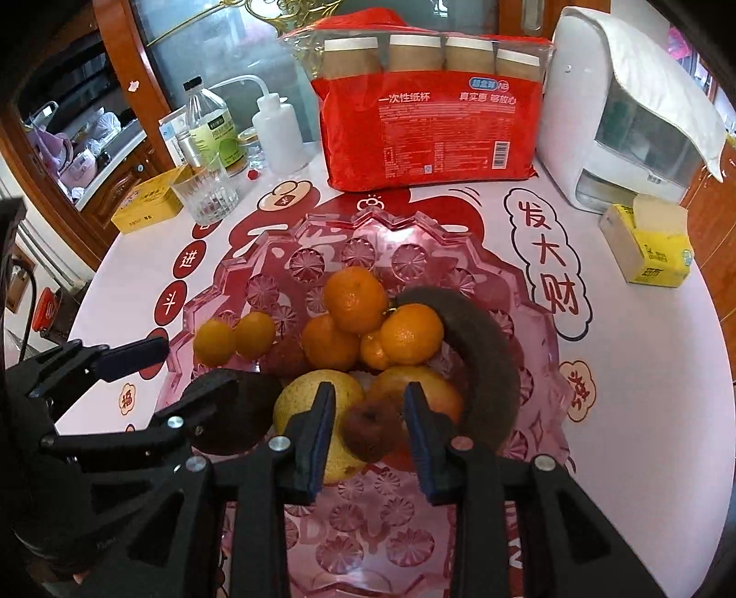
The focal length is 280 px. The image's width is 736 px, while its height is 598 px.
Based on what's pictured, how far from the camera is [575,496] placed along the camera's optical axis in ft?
0.154

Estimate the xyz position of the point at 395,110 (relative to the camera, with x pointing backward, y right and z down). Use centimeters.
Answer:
(-23.3, 2.7, -21.3)

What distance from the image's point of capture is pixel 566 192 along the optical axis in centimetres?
28.8

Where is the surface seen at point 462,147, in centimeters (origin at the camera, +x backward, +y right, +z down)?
(-27.8, 11.1, -20.1)

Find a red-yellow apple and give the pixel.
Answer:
(428,391)

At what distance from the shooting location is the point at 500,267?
0.589 ft

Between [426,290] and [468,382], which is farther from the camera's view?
[426,290]

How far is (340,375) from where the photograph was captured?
16.7 centimetres

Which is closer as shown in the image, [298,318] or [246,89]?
[298,318]

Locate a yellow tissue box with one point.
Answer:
[653,249]

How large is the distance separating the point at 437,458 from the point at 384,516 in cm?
12.2

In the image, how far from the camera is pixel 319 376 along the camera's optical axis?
0.162 m

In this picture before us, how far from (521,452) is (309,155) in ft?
1.547

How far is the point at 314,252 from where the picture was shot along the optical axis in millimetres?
225

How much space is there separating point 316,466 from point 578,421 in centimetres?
23.0

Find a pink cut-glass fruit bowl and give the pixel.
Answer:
(414, 230)

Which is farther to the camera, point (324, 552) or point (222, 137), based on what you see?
point (222, 137)

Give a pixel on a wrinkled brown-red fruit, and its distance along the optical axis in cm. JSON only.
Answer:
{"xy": [370, 428], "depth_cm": 12.9}

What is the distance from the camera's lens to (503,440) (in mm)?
128

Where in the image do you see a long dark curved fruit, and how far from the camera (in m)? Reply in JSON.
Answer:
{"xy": [483, 359], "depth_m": 0.154}

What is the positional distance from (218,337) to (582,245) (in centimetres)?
39.1

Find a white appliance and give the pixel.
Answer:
(621,115)

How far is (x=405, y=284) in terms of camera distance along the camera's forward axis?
223 mm
